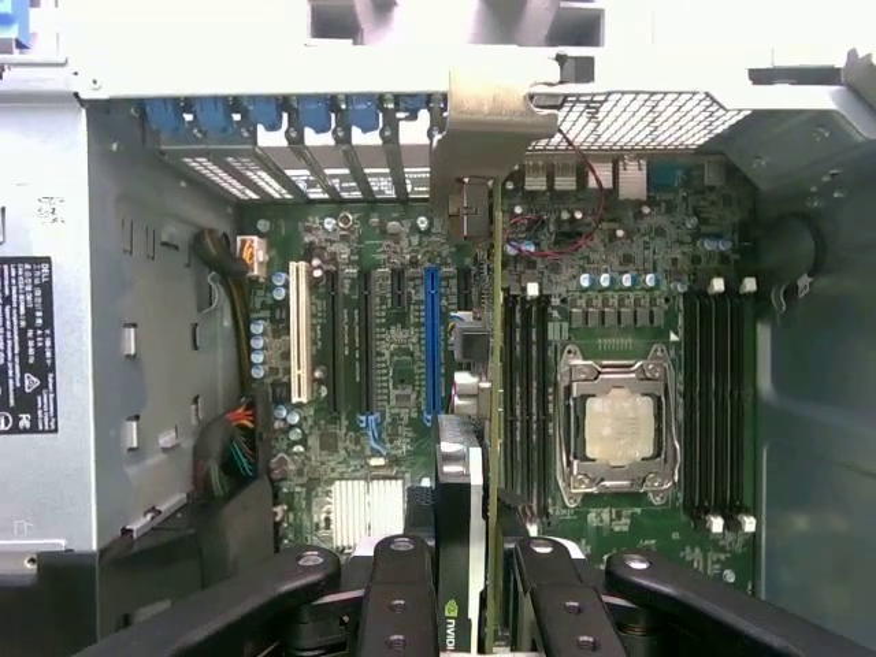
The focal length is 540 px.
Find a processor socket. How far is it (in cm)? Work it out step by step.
Pixel: (616, 418)
Endpoints: (614, 361), (618, 491)
Span in the image = √((618 − 614)² + (491 − 361)²) = 130 px
True span ≈ 8.2 cm
Depth = focal length × true span / span in the image = 540 × 8.2 / 130 = 34.1 cm
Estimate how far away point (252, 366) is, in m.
0.335
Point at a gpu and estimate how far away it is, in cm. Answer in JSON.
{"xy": [459, 494], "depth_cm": 12.5}
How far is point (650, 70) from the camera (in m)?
0.190
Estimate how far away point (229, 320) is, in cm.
32.8
